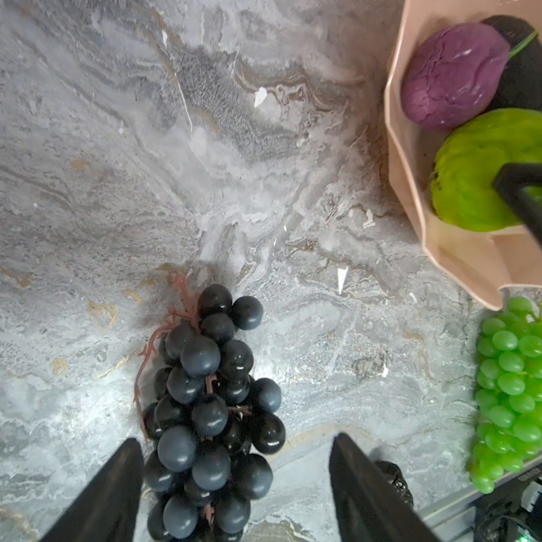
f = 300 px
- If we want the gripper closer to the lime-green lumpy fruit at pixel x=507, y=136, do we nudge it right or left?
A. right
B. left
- A
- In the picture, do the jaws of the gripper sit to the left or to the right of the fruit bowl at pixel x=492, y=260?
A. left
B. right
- A
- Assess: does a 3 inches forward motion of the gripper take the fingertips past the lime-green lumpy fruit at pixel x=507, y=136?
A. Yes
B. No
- B
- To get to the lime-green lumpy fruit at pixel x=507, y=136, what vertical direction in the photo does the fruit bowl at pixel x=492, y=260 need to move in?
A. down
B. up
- B
